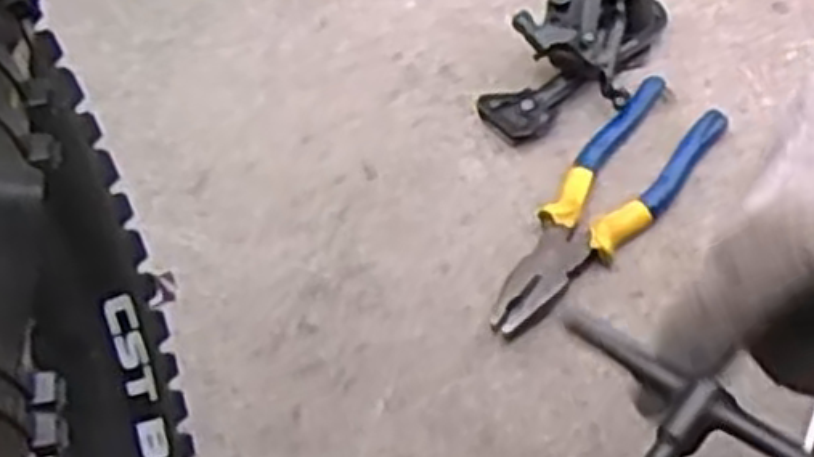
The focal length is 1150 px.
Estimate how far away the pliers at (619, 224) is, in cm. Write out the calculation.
Opposite edges: (492, 327), (728, 120)
Real size across the line of sight ≈ 18.8 cm
Size in pixels = √((728 - 492)² + (327 - 120)²) = 314 px
Depth = focal length × real size / size in pixels = 1150 × 18.8 / 314 = 68.9 cm
